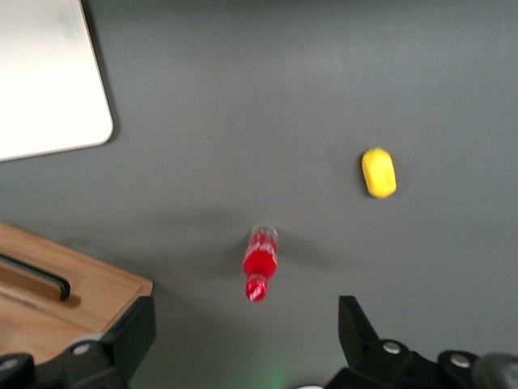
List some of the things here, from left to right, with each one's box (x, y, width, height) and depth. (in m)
- white tray: [0, 0, 113, 160], 0.543 m
- wooden box: [0, 223, 153, 141], 0.444 m
- red bottle: [243, 224, 35, 78], 0.461 m
- yellow block: [362, 148, 35, 50], 0.494 m

